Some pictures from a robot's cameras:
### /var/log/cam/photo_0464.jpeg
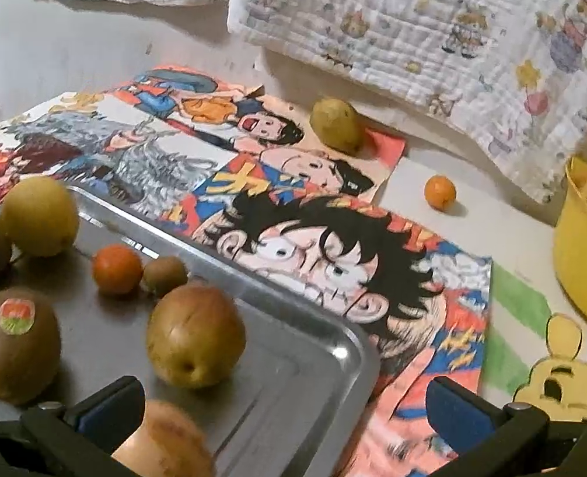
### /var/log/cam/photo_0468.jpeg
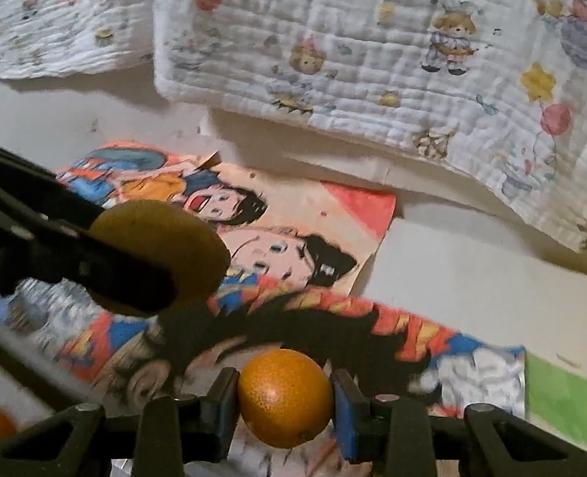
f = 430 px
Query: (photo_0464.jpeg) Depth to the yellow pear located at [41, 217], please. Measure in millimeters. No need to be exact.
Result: About 256 mm.
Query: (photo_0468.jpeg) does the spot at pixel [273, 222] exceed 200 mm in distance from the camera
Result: Yes.
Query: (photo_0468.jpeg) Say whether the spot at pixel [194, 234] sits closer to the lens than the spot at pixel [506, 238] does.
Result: Yes.
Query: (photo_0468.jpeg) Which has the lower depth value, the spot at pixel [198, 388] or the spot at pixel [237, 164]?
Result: The spot at pixel [198, 388].
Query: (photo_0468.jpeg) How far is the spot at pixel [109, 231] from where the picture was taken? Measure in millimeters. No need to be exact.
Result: About 164 mm.
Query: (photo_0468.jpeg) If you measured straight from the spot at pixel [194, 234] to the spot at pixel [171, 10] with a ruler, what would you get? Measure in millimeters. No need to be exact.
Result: About 262 mm.
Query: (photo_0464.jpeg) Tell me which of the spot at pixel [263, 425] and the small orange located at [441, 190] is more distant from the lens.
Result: The small orange located at [441, 190].
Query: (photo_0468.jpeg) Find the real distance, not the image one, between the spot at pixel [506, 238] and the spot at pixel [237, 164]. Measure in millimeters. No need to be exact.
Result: About 288 mm.
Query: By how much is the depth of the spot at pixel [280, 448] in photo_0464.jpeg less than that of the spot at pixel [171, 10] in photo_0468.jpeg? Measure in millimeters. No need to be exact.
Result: 127 mm.
